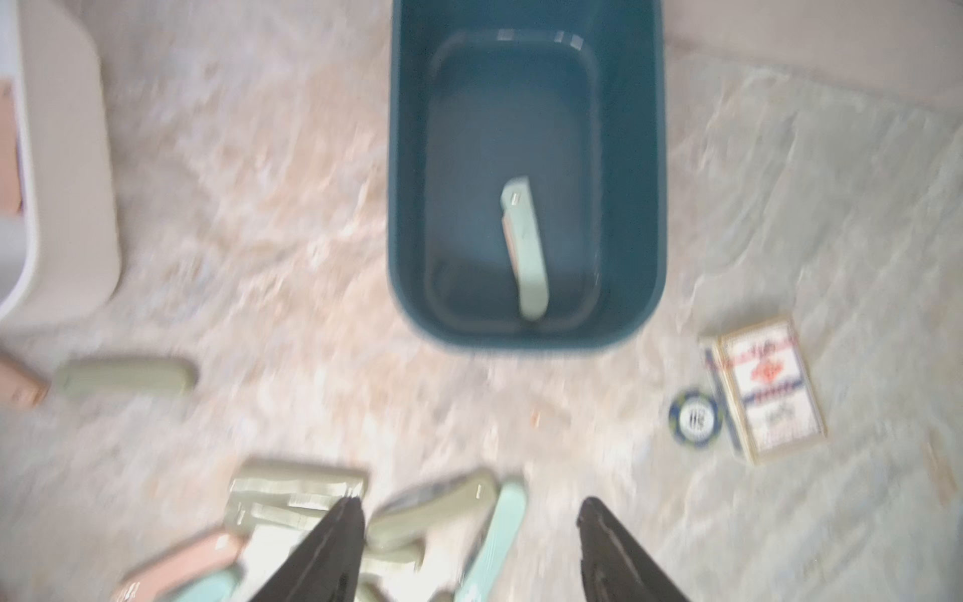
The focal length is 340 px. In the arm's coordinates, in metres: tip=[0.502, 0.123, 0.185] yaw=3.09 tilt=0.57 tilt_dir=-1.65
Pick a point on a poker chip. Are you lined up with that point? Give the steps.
Poker chip: pixel (697, 419)
Going straight down, the gripper lands at: (466, 411)
Offset right in the image: about 0.177 m
Offset up in the image: about -0.004 m
Image right, in the arm's axes = (cos(yaw), sin(yaw)) = (cos(3.09), sin(3.09)) = (-0.999, 0.052)
Image up, in the arm's axes = (-sin(yaw), cos(yaw)) = (-0.052, -0.999)
Move = offset right * image right + offset up * image up = 0.177 * (-0.999, 0.052) + (-0.004) * (-0.052, -0.999) = (-0.177, 0.013) m
New position = tip + move = (0.502, 0.123) + (-0.177, 0.013) = (0.325, 0.136) m
Distance to move = sqrt((-0.177)^2 + 0.013^2) = 0.177 m
Lined up (within 0.02 m)? 0.177 >= 0.02, so no
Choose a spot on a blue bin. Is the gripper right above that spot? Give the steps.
Blue bin: pixel (526, 84)
Going straight down, the gripper lands at: (466, 411)
Offset right in the image: about 0.047 m
Offset up in the image: about 0.243 m
Image right, in the arm's axes = (cos(yaw), sin(yaw)) = (cos(3.09), sin(3.09)) = (-0.999, 0.052)
Image up, in the arm's axes = (-sin(yaw), cos(yaw)) = (-0.052, -0.999)
Move = offset right * image right + offset up * image up = 0.047 * (-0.999, 0.052) + 0.243 * (-0.052, -0.999) = (-0.060, -0.240) m
New position = tip + move = (0.502, 0.123) + (-0.060, -0.240) = (0.442, -0.117) m
Distance to move = sqrt((-0.060)^2 + (-0.240)^2) = 0.247 m
Lined up (within 0.02 m)? 0.247 >= 0.02, so no
